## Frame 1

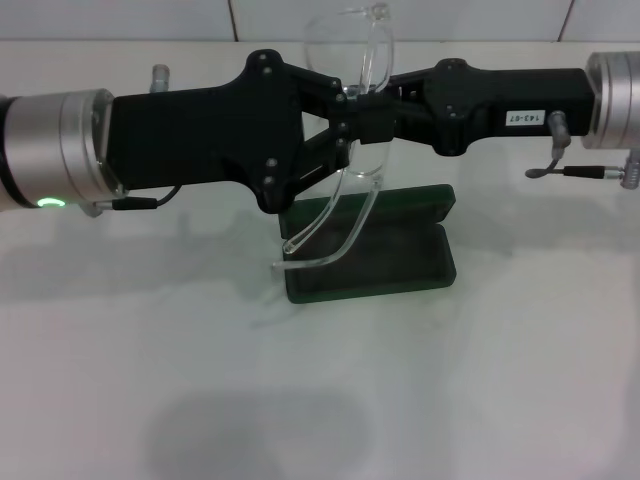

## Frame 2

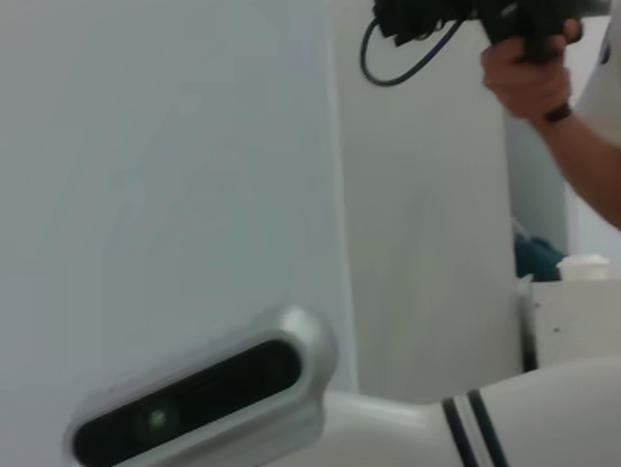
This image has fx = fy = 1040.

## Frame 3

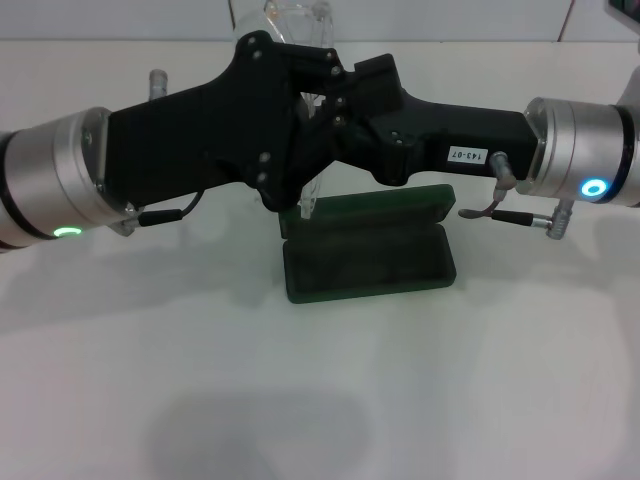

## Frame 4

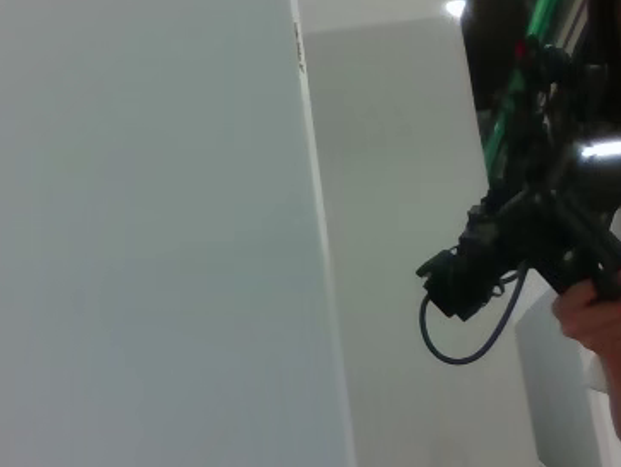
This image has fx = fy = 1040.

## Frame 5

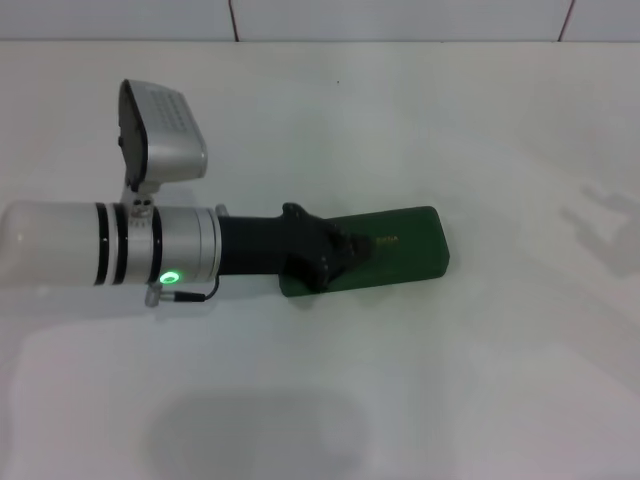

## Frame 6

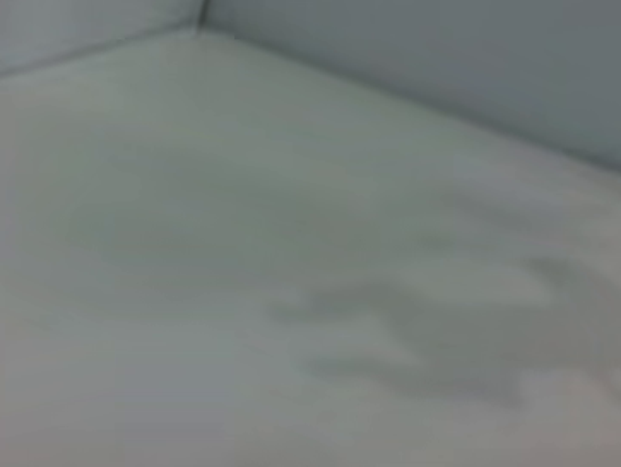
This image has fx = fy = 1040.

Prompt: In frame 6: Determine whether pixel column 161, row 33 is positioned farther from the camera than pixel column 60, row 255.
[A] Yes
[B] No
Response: A

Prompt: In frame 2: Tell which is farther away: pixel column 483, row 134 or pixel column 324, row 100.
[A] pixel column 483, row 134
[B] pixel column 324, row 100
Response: A

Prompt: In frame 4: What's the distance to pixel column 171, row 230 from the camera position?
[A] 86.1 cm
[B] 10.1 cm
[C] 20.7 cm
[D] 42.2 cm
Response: A

